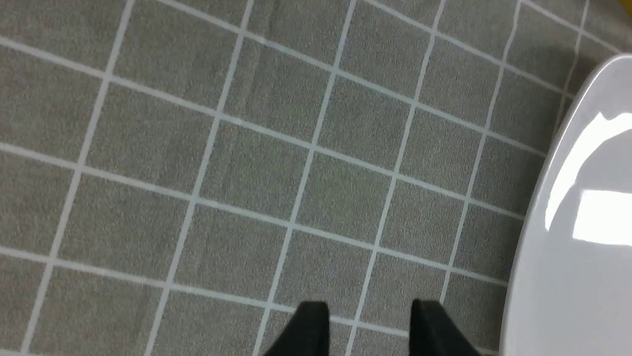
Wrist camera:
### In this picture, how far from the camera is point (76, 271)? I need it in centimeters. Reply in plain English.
Measured from the camera, point (76, 271) is 22.9 centimeters away.

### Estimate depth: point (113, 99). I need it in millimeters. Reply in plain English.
In this image, the depth of point (113, 99) is roughly 233 millimeters.

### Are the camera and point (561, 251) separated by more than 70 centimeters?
no

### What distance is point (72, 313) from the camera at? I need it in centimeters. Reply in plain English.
Looking through the camera, point (72, 313) is about 22.8 centimeters away.

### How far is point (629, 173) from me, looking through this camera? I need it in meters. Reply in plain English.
Point (629, 173) is at a depth of 0.334 meters.

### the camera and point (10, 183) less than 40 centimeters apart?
yes

